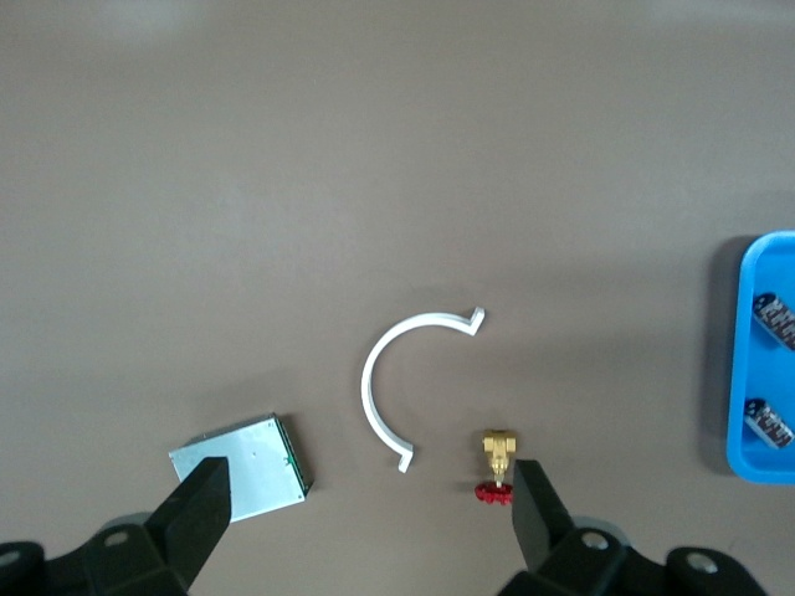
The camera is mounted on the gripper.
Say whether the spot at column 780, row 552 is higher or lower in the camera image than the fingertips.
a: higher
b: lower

b

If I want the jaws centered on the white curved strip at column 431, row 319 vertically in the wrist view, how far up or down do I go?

Up: 1.4 cm

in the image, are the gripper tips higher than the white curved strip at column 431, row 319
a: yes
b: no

b

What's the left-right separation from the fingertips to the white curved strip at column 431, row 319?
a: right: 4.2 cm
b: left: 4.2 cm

a

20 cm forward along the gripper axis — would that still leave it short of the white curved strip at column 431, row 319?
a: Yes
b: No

a

